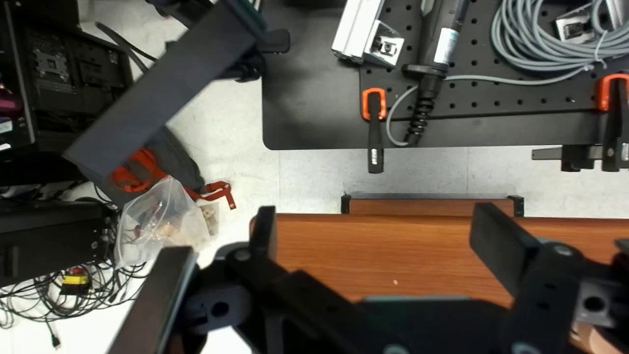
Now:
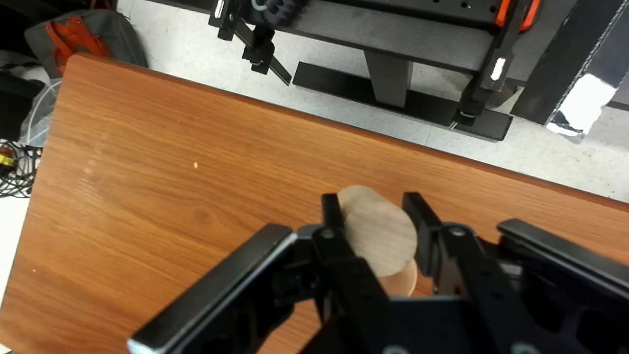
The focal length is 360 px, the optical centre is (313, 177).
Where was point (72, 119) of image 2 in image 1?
hidden
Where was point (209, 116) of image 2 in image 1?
[394, 242]
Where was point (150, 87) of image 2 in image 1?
[334, 231]
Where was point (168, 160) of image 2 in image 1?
[370, 284]
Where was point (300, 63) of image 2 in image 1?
hidden
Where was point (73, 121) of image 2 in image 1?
hidden
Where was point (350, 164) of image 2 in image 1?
hidden
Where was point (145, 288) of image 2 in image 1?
out of view
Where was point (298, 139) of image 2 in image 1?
hidden
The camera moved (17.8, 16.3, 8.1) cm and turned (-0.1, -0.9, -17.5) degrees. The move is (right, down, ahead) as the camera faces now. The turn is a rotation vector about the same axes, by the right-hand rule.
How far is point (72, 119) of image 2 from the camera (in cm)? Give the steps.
Match in image 1: hidden, so can't triangulate
Depth ≈ 38.5 cm
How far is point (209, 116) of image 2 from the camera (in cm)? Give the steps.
Match in image 1: (394, 242)
Lens distortion: small
Without the rotation = (394, 242) rotated by (0.1, 0.9, 17.5) degrees = (377, 264)
Disparity in x = 377 - 209 = 168 px
Pixels from centre = 377 - 313 = 64 px
Depth = (focal length · move right - pixels from centre · move ahead) / disparity = (360 · 17.8 - 64 · 8.1) / 168 = (6408 - 518.4) / 168 = 5889.6 / 168 = 35.1 cm
